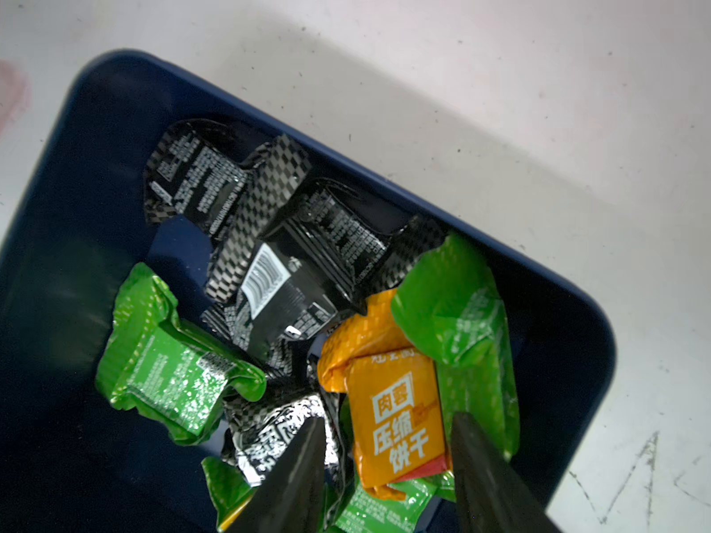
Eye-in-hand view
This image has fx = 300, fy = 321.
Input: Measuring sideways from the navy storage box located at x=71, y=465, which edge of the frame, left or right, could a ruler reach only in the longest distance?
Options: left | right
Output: right
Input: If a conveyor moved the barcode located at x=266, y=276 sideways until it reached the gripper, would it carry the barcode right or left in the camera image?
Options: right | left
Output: right
